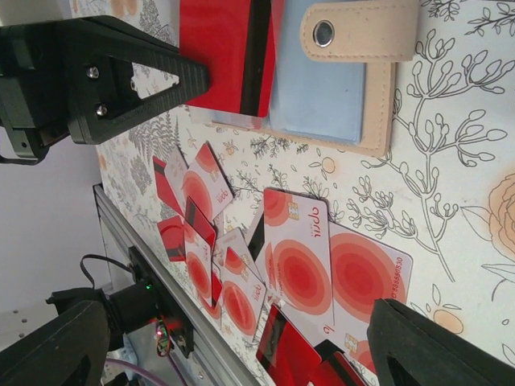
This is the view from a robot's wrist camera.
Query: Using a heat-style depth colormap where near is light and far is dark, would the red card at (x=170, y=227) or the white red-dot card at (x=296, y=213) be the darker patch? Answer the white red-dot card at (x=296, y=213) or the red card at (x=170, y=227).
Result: the red card
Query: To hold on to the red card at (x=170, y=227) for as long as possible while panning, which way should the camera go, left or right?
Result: left
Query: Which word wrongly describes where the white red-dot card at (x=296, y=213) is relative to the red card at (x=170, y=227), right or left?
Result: left
